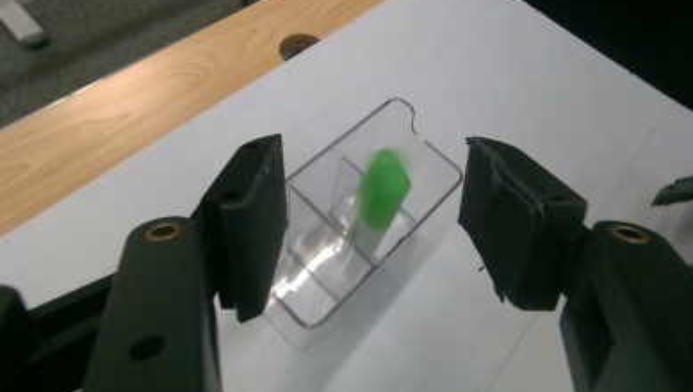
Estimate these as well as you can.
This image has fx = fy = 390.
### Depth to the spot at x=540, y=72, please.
Roughly 16.0 inches from the viewpoint.

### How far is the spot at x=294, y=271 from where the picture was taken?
It's 10.6 inches away.

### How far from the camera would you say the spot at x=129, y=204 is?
I'd estimate 10.9 inches.

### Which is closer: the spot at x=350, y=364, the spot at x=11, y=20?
It's the spot at x=350, y=364.

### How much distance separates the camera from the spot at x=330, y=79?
14.1 inches.

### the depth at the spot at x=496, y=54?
16.1 inches from the camera.

